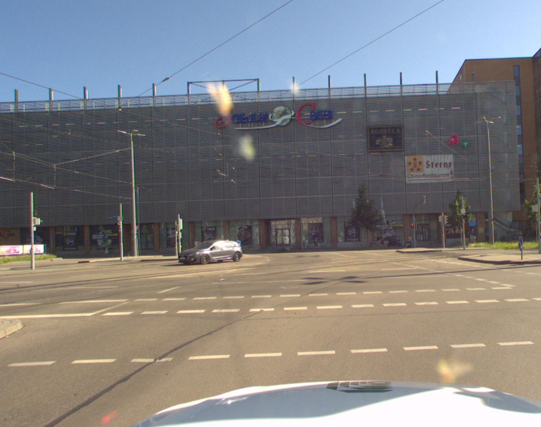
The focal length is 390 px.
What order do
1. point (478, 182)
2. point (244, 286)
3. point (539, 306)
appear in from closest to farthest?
point (539, 306)
point (244, 286)
point (478, 182)

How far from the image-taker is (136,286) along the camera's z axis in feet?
44.1

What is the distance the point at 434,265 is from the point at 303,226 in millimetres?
35304

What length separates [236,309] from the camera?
834cm

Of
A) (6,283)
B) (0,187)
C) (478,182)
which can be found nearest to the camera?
(6,283)

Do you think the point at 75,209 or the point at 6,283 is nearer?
the point at 6,283

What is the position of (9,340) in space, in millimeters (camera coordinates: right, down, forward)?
(-3725, 1875, 6723)

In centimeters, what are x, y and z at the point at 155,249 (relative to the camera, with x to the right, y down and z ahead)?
(-1631, 546, 6388)

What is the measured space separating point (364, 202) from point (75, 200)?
4430cm

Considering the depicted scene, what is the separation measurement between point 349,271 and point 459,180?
45.6m

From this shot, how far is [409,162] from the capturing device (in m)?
54.9

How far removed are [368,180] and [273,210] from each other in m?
14.5

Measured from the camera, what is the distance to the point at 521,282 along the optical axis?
10.0 metres

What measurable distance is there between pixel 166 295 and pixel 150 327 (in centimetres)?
365

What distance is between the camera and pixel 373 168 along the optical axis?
56.3 metres

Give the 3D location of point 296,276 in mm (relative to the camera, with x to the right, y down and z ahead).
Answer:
(1018, 2234, 14159)

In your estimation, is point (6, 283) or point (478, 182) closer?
point (6, 283)

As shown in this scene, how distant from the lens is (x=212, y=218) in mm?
61365

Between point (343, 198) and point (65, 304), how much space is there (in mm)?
49608

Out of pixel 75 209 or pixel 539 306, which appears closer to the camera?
pixel 539 306

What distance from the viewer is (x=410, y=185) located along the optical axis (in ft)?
179

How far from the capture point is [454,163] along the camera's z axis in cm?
5341

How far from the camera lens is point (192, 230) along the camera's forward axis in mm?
62679
